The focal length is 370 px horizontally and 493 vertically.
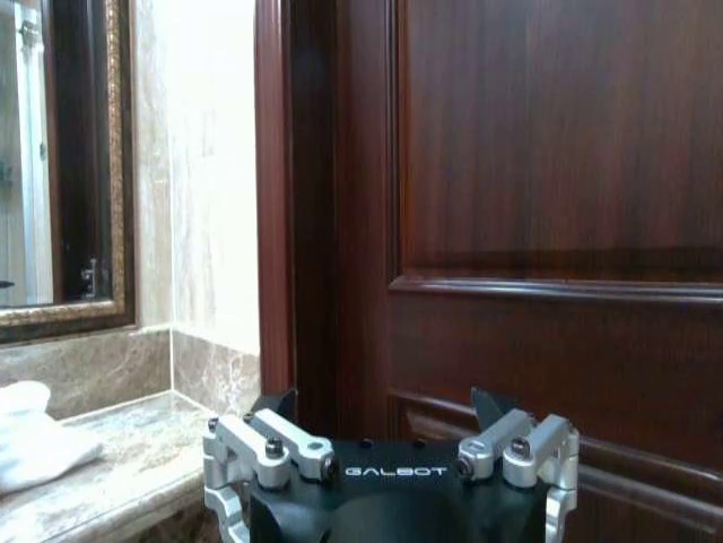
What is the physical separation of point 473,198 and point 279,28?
36.4 cm

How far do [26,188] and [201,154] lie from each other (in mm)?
1707

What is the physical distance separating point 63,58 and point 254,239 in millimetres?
1511

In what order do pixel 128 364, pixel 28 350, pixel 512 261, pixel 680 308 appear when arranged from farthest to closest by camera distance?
pixel 128 364 > pixel 28 350 > pixel 512 261 > pixel 680 308

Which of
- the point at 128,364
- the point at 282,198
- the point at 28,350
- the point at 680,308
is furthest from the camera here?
the point at 128,364

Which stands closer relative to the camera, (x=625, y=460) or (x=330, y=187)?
(x=625, y=460)

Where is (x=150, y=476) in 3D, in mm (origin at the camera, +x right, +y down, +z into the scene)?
(-326, 226, 552)

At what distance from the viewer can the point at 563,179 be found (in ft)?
1.411

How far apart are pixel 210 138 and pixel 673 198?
2.572 ft

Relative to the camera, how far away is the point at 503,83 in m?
0.470

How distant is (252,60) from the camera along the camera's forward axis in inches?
27.36

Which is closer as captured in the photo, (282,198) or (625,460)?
(625,460)

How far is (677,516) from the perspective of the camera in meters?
0.373

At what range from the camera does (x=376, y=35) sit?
59.7cm

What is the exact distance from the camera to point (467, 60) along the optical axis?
1.639 ft

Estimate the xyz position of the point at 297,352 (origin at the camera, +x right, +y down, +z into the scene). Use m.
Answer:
(-0.115, 0.093, 0.611)

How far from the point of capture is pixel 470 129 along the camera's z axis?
50.1 cm

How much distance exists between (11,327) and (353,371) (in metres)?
0.618

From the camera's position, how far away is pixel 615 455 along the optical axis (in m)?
0.401

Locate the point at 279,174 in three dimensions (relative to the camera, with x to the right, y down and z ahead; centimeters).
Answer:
(-14.1, -12.4, 59.4)

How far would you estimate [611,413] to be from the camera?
406 mm

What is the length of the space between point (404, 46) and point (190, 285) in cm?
60.7

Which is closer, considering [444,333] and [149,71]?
[444,333]
